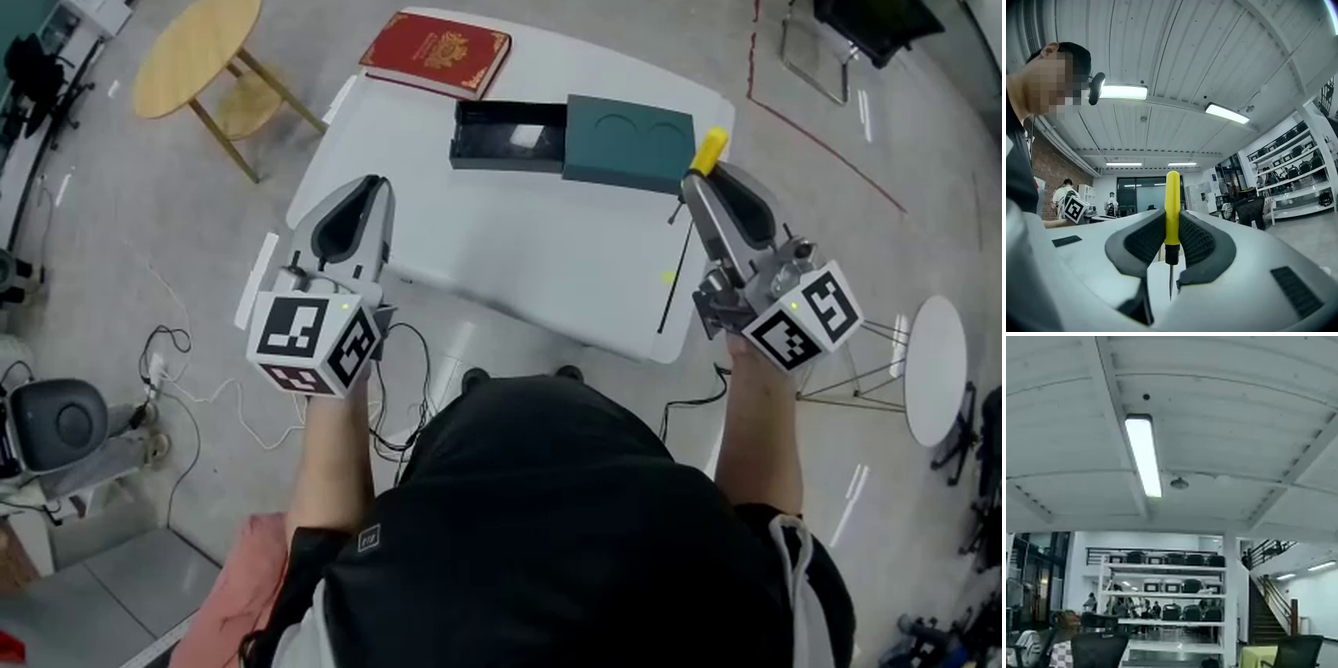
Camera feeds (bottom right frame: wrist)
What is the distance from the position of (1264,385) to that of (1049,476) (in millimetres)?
2682

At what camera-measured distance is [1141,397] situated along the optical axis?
6.357 feet

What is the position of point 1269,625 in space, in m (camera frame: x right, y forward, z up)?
(2.312, 4.166, -2.785)

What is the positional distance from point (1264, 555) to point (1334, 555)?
1941mm

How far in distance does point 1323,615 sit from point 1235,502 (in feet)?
14.71

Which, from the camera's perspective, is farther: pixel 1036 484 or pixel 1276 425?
pixel 1036 484

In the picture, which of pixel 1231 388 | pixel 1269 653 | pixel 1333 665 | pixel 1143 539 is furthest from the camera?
pixel 1143 539

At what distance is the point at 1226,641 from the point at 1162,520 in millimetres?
2373

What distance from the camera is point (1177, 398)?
6.351 ft

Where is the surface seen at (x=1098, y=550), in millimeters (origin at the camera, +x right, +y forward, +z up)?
(-1921, 5499, -1181)

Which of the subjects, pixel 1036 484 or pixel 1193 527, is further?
pixel 1193 527

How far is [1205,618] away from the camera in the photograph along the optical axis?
2.88 metres

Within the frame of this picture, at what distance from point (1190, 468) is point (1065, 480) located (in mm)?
1728

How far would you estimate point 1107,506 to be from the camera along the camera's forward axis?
3.77m

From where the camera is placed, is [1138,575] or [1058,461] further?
[1138,575]

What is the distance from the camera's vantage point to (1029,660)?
1.75 m

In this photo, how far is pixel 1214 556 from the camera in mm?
3437

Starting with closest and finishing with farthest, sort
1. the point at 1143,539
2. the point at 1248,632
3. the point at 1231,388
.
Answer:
the point at 1231,388 → the point at 1248,632 → the point at 1143,539

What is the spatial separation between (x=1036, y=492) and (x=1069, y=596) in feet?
9.46

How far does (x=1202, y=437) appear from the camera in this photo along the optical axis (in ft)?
7.60

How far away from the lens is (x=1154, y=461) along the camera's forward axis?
2136 millimetres

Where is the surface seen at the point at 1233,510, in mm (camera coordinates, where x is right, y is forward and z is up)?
(1037, 3656, -116)

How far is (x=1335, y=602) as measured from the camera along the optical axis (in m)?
4.29
